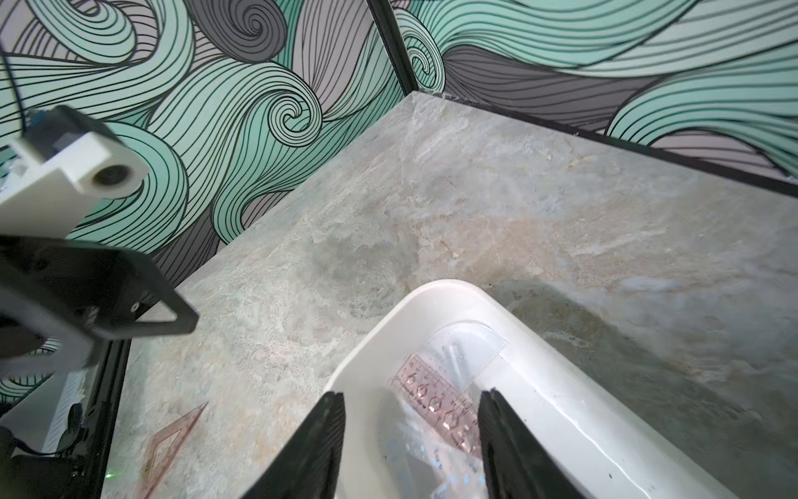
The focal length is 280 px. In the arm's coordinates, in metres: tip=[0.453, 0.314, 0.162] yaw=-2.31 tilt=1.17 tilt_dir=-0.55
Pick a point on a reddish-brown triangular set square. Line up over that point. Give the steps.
Reddish-brown triangular set square: at (173, 444)
Going straight down, the gripper lands at: (490, 449)
Offset right in the picture ≈ -0.389 m
Offset up in the picture ≈ 0.012 m
Picture right, in the arm's axes = (cos(yaw), sin(yaw)) = (cos(-2.31), sin(-2.31)) = (-0.674, -0.739)
Picture up, in the arm's axes = (-sin(yaw), cos(yaw)) = (0.739, -0.674)
Move = offset right · picture right + offset up · picture up = -0.389 · (-0.674, -0.739) + 0.012 · (0.739, -0.674) = (0.271, 0.279) m
Goal = tip + move = (0.453, 0.314) + (0.271, 0.279) = (0.724, 0.593) m
Distance to move = √(0.271² + 0.279²) = 0.389 m
Lined up to begin with (within 0.02 m)? 0.389 ≥ 0.02, so no
